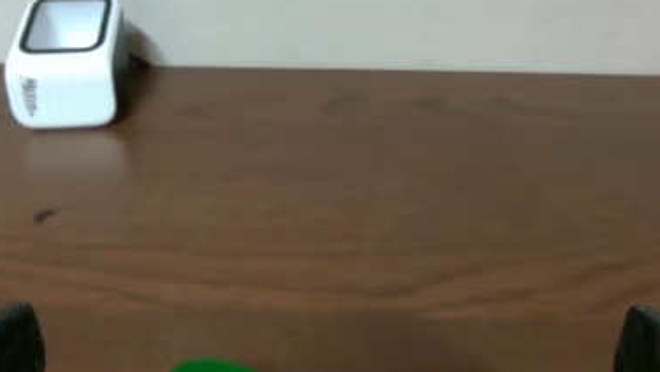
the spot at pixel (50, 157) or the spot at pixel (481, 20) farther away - the spot at pixel (481, 20)
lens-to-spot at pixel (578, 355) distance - 30.6 cm
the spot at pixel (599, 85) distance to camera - 59.3 cm
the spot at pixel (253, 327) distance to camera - 31.9 cm
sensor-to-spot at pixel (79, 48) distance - 48.1 cm
